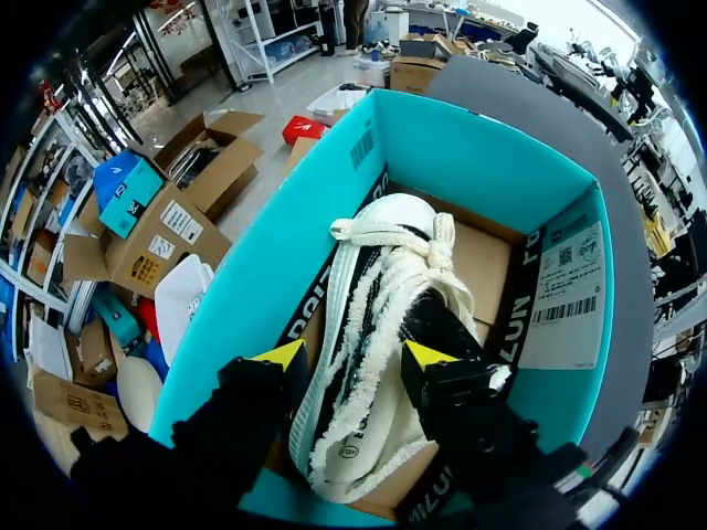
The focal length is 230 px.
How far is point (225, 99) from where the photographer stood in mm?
2102

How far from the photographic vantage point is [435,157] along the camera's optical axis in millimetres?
194

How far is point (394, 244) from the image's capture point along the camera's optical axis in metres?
0.149

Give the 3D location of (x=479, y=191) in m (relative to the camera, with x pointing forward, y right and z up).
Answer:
(0.205, 0.125, 0.068)

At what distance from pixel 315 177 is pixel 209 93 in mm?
3996

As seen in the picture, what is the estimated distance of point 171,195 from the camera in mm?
713

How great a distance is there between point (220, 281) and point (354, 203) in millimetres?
131

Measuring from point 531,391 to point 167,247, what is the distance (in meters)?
1.186

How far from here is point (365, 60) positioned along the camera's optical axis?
139.2cm

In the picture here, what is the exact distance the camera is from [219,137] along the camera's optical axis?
120.4cm

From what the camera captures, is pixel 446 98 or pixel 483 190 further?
pixel 446 98

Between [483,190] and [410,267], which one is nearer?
[410,267]

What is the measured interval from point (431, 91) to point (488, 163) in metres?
0.382

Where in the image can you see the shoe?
(375, 298)

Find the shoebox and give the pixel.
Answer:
(464, 155)

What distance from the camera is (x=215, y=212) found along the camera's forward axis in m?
1.247

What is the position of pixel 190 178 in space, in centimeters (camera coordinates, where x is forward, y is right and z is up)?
(103.0, -94.2, 46.0)

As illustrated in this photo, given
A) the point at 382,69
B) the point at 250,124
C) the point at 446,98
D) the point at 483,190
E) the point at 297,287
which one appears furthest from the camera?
the point at 382,69

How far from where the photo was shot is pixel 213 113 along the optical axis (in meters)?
1.993
